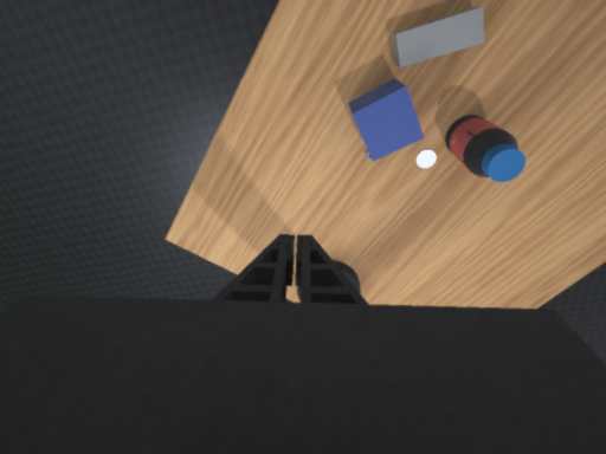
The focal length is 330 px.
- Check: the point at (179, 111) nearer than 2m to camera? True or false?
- true
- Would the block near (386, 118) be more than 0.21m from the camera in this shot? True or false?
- true
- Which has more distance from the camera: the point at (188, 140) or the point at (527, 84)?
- the point at (188, 140)
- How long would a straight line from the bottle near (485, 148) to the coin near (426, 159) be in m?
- 0.084m
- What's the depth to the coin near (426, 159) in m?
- 0.368m
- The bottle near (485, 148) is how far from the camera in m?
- 0.286m
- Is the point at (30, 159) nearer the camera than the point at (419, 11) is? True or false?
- false
